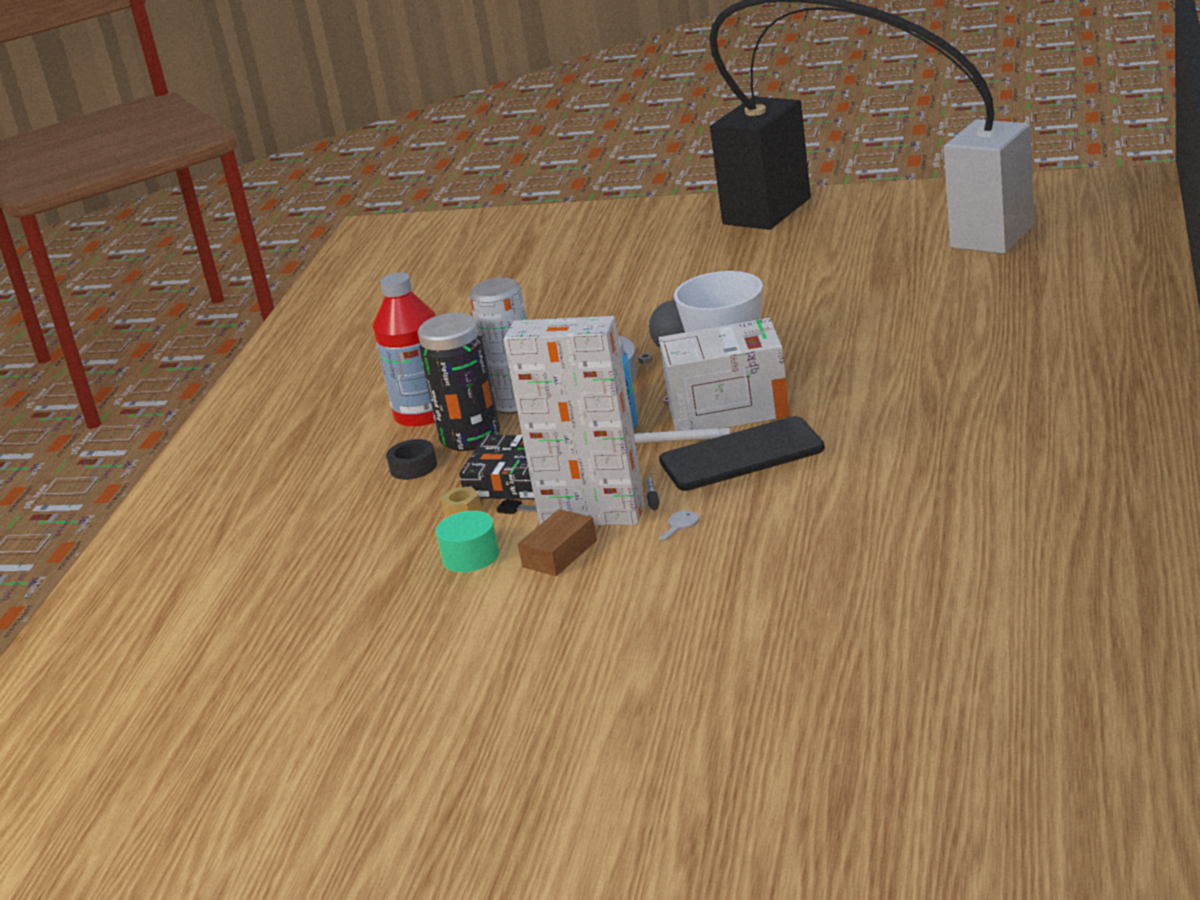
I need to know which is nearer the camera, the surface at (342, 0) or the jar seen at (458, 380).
the jar seen at (458, 380)
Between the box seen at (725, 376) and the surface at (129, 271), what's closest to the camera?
the box seen at (725, 376)
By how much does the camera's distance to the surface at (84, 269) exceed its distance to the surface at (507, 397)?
about 7.7 feet
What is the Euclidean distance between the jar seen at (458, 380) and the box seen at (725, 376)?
about 0.9 feet
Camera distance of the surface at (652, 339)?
about 6.6 feet
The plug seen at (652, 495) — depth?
about 5.7 feet
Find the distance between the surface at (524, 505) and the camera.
about 5.8 feet
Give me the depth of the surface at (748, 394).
about 6.0 feet
